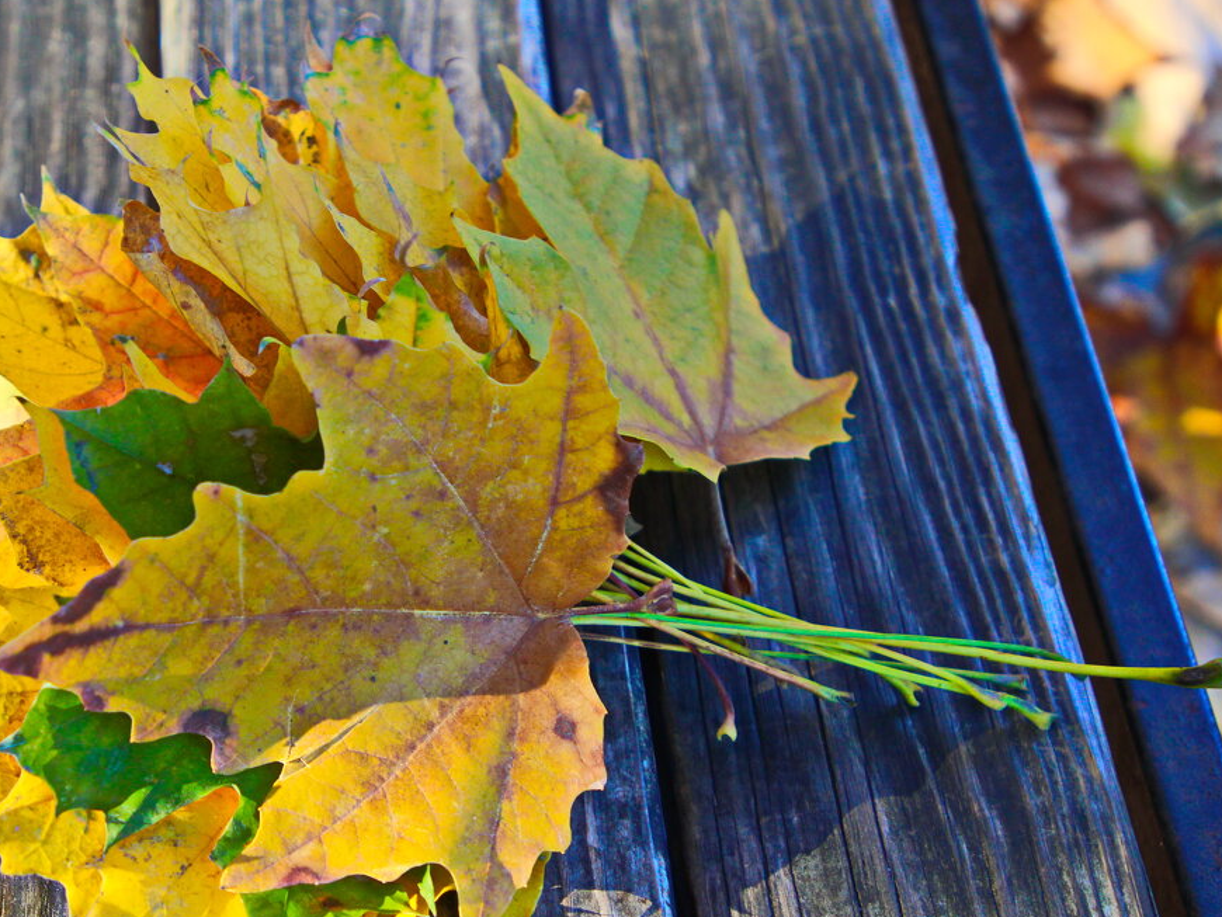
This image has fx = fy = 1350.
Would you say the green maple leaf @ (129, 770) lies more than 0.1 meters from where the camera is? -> yes
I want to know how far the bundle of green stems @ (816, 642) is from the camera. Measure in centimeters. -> 30.9 centimeters or so.
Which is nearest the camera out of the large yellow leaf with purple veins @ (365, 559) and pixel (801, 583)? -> Should be the large yellow leaf with purple veins @ (365, 559).
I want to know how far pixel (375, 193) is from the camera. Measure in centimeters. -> I'd say 29.8 centimeters.
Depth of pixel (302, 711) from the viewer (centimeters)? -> I'd say 25.7 centimeters.
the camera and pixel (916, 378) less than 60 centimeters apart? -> yes
